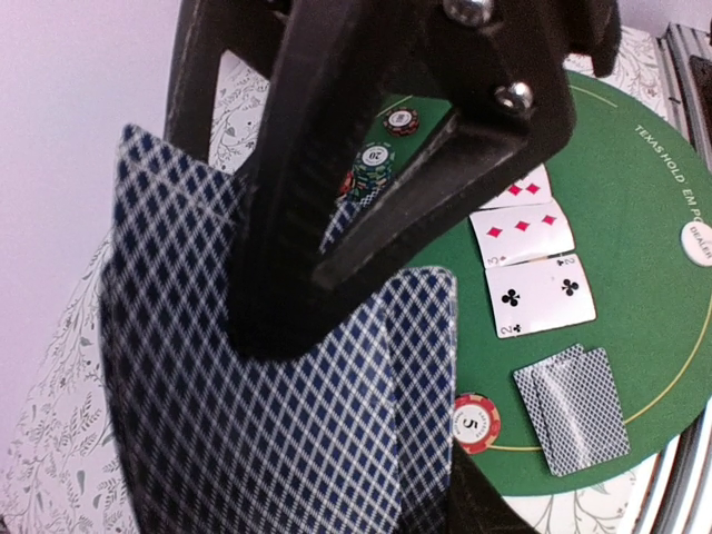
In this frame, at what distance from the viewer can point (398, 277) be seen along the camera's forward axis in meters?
0.082

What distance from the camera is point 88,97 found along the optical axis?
0.414 meters

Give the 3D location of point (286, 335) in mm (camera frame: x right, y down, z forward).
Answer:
(-11, 12, 60)

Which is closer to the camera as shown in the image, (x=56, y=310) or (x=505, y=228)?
(x=505, y=228)

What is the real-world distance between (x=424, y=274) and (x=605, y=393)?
0.246 metres

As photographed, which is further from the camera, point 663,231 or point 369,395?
point 663,231

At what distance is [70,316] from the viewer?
0.449 meters

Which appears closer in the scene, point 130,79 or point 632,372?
point 632,372

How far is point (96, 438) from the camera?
0.343 m

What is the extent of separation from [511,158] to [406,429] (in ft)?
0.196

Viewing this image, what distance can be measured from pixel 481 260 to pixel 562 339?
3.80 inches

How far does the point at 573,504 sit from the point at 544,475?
3.4cm

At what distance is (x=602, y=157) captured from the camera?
12.67 inches

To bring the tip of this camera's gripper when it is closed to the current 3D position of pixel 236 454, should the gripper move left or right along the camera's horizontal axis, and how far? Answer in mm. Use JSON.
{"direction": "left", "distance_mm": 19}

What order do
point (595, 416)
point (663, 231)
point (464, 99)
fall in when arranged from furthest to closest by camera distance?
1. point (663, 231)
2. point (595, 416)
3. point (464, 99)

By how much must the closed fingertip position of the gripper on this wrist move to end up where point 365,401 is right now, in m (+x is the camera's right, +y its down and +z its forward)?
(0.002, -0.024, -0.020)

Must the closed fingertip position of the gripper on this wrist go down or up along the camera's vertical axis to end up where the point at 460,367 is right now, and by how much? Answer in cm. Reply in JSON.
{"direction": "down", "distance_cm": 3.0}

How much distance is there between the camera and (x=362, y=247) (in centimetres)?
6.6

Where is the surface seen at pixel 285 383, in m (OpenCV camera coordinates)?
(-0.012, 0.021, 0.062)

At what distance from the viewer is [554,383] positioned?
24.7 cm

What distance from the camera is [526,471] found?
22.6 cm

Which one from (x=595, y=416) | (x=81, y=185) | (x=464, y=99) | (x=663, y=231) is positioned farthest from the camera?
(x=81, y=185)

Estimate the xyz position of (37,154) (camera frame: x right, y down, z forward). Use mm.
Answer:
(-424, -145, 373)

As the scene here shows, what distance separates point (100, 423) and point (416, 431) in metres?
0.442

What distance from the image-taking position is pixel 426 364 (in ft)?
0.250

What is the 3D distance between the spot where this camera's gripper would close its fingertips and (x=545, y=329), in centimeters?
23.0

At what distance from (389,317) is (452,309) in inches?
0.54
